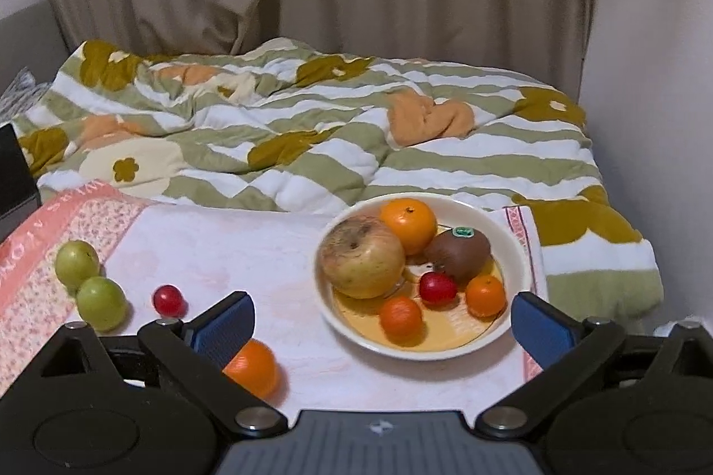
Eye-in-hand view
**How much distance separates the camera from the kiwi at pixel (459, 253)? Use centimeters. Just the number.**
36.9

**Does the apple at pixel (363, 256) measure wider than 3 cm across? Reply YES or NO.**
YES

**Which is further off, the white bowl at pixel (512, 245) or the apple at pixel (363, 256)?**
white bowl

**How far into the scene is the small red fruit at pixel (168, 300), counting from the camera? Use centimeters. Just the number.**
34.7

